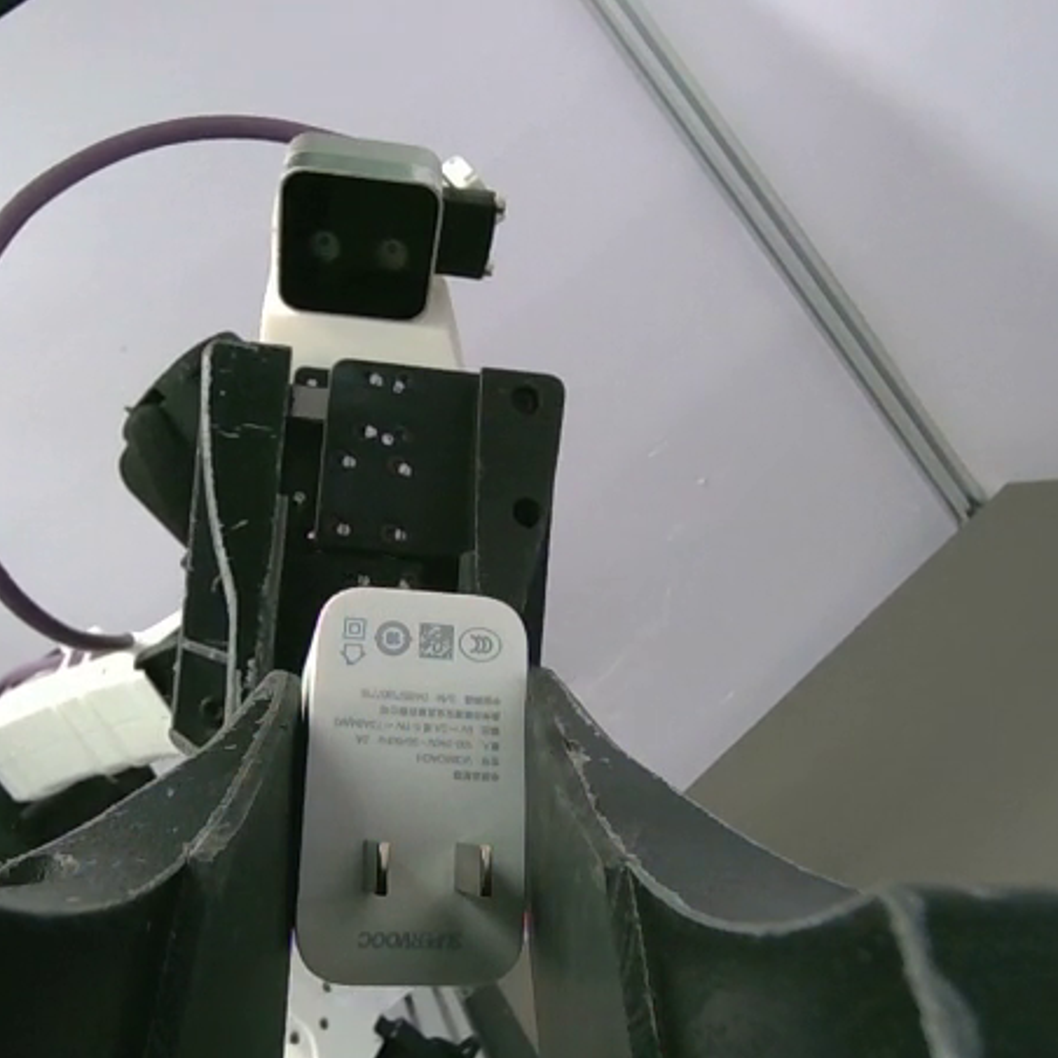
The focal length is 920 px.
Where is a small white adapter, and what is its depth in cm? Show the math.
Position in the image: (413, 679)
Endpoints: (408, 984), (422, 593)
Span in pixels = sqrt((422 - 408)^2 + (984 - 593)^2) = 391 px
True span: about 5.3 cm
Distance from the camera = focal length * true span / span in pixels = 920 * 5.3 / 391 = 12.5 cm
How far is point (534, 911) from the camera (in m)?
0.113
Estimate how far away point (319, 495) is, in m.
0.237
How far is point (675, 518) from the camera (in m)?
0.933
